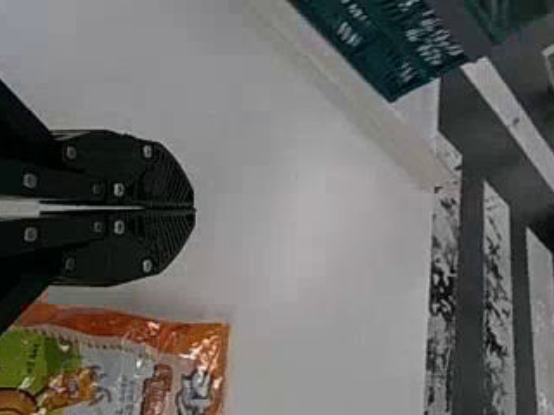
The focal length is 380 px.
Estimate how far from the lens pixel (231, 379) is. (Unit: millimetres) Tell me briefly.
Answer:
From the viewpoint of this photo, pixel (231, 379) is 295 mm away.
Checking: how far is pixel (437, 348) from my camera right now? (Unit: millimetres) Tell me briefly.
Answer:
Pixel (437, 348) has a depth from the camera of 1745 mm.
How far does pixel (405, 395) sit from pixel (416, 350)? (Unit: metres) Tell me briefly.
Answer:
As the crow flies, pixel (416, 350) to pixel (405, 395) is 0.05 m.
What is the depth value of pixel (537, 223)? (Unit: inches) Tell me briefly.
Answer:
From the lens, pixel (537, 223) is about 120 in away.
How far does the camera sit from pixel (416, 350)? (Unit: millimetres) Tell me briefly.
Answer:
The distance between the lens and pixel (416, 350) is 436 mm.
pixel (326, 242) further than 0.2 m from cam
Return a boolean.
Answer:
true
